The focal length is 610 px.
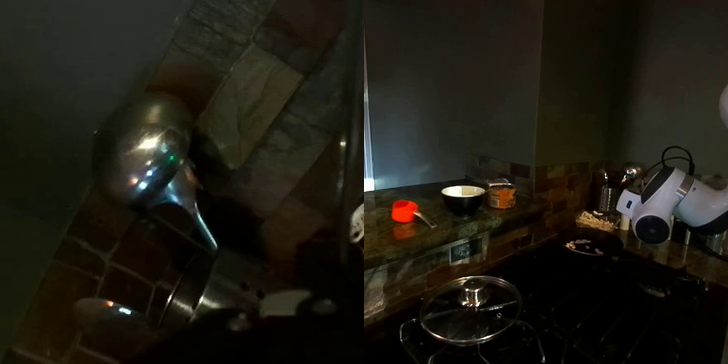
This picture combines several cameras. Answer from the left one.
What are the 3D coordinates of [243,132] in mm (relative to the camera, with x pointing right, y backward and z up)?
(49, -480, 39)

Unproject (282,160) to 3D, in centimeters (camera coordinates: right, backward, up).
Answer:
(8.2, -49.1, 1.7)

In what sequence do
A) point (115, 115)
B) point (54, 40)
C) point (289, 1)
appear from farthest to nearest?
point (54, 40)
point (115, 115)
point (289, 1)

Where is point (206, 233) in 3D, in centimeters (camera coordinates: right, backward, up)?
(2.1, -50.5, -4.3)

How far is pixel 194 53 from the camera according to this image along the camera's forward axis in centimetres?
45.5

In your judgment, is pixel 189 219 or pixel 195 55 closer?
pixel 195 55

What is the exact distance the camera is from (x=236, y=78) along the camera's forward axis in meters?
0.457

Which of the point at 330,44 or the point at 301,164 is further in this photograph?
the point at 301,164

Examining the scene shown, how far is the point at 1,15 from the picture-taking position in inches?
19.01

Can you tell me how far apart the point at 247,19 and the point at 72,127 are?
18.0 cm

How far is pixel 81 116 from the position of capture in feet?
1.694

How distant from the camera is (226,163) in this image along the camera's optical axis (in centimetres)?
49.4

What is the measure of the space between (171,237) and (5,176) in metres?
0.162

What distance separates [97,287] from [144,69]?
20.7 cm

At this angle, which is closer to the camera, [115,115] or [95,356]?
[115,115]

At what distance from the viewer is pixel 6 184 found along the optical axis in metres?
0.574

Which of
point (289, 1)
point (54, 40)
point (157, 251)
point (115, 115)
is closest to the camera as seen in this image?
point (289, 1)

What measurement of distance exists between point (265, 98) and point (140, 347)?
0.223 m

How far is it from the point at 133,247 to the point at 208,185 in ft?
0.353

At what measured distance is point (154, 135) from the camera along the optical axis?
43.3 centimetres

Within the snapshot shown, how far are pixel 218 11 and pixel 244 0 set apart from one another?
0.020 metres

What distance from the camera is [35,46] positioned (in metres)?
0.492

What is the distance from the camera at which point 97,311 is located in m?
0.465
